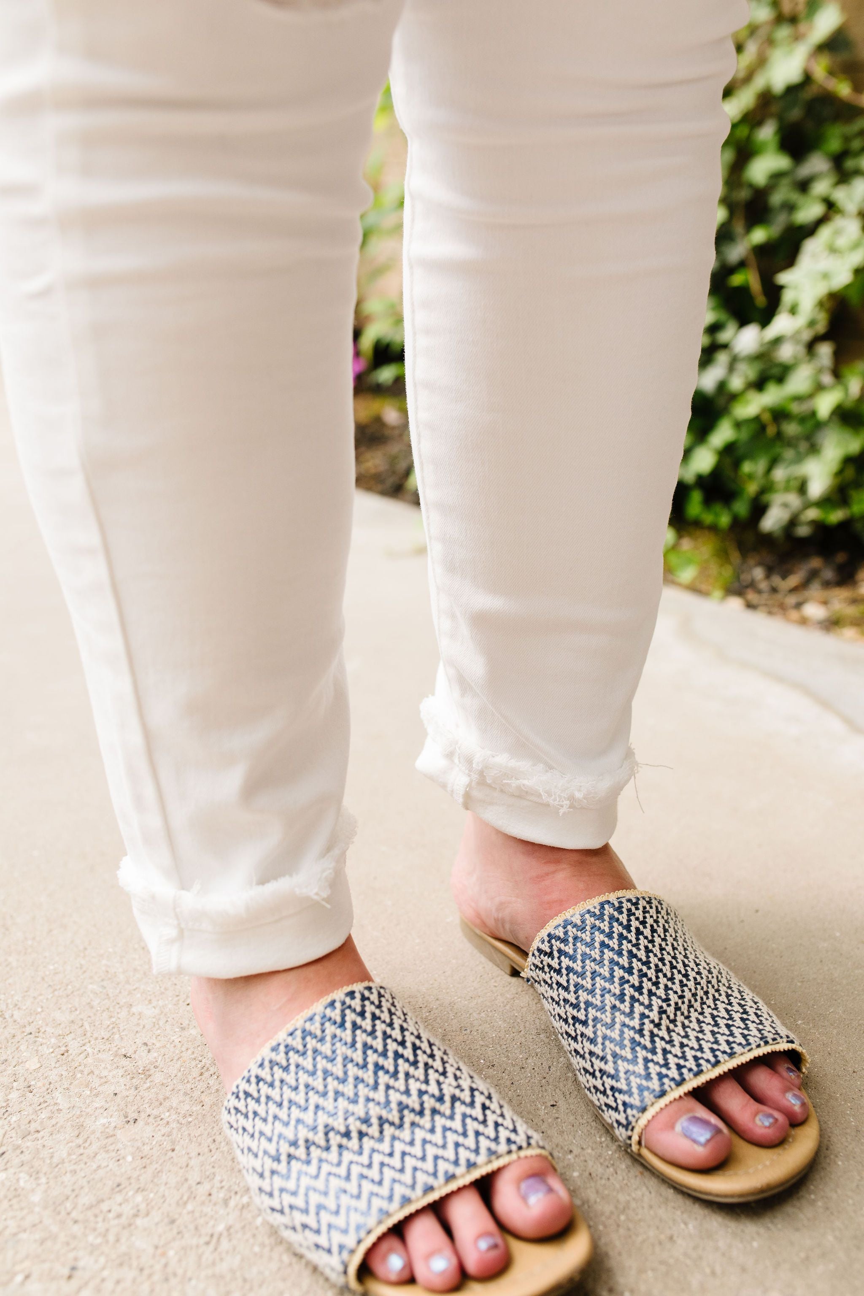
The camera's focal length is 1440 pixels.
**Question:** Work out how far the slide sandal at (656,1030) is from the camera's viewpoint.
**Answer:** Depth: 28.8 inches.

**Question:** For the woven chevron strap at (360,1127), is its width over 10 inches? True or false?
**Answer:** False.

**Question:** open gripper how much for the tan cork footbed at (742,1156)?
**Answer:** Looks like 3.1 inches.

**Question:** How far off is the woven chevron strap at (360,1127) from whoever took this picture?
**Answer:** 26.5 inches, roughly.

**Question:** How wide must the gripper open to fit around the slide sandal at (656,1030)?
**Answer:** I'd say 3.8 inches.

